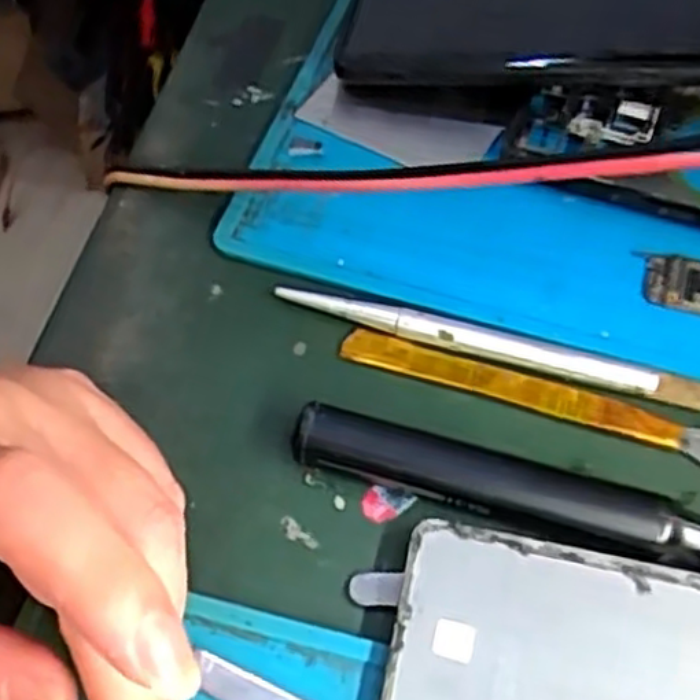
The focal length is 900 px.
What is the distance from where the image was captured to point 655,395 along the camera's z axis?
0.263 metres

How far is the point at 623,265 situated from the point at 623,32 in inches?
3.21

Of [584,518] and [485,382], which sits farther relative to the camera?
[485,382]

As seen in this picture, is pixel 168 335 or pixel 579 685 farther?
pixel 168 335

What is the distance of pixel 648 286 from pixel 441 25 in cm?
12.9

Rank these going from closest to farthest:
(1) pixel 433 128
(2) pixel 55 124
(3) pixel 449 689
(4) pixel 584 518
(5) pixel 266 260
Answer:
(3) pixel 449 689 < (4) pixel 584 518 < (5) pixel 266 260 < (1) pixel 433 128 < (2) pixel 55 124

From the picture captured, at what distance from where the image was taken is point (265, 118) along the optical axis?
1.088 feet

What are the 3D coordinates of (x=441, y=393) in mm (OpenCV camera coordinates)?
(26, 13, 265)

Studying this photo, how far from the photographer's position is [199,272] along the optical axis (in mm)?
290

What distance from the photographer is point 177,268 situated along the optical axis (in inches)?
11.41

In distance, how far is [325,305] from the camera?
0.908ft

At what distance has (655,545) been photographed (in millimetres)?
230

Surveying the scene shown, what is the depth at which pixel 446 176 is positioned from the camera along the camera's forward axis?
0.249 m

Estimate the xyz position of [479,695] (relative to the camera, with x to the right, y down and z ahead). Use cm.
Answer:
(3.0, 8.1, 21.1)

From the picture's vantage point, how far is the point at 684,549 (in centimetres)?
22.9

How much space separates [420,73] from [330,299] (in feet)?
0.319

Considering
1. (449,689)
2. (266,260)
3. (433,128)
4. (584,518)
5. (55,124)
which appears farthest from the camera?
(55,124)

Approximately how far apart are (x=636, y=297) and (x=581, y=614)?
10.5 cm

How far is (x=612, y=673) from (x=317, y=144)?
195 millimetres

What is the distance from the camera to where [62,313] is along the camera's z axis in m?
0.281

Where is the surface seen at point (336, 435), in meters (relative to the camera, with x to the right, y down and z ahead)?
(-0.004, 0.023, 0.240)

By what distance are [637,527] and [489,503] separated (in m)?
0.037

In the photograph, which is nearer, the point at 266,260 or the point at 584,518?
the point at 584,518
